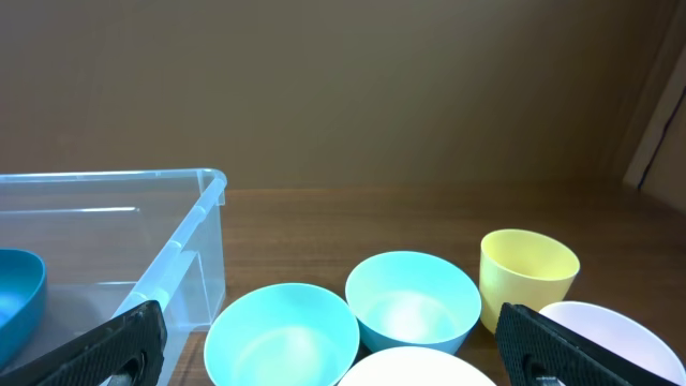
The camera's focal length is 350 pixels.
<question>What advance is still needed to bring the fingertips level with the container at (120,228)?</question>
<answer>About 23.8 cm</answer>
<question>Tell me the sideways offset of the container at (120,228) relative to the end effector.</question>
<answer>Left: 23.1 cm</answer>
<question>How much farther forward along the gripper's axis is the blue bowl at (282,341) than the fingertips?</question>
<answer>About 16.0 cm</answer>
<question>In the eye-in-hand camera, how far vertically is the blue bowl at (282,341) from the gripper's approach line?</question>
<answer>Down: 18.5 cm</answer>
<question>Is the blue bowl at (282,341) further left than the gripper is?</question>
<answer>Yes</answer>
<question>I'm aiming for the yellow cup: left or right from here?</question>
<answer>Right</answer>
